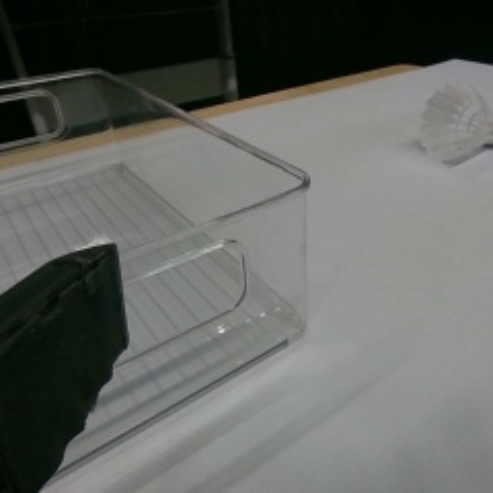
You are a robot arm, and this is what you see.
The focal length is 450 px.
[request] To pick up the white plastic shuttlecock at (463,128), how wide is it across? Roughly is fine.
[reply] 0.06 m wide.
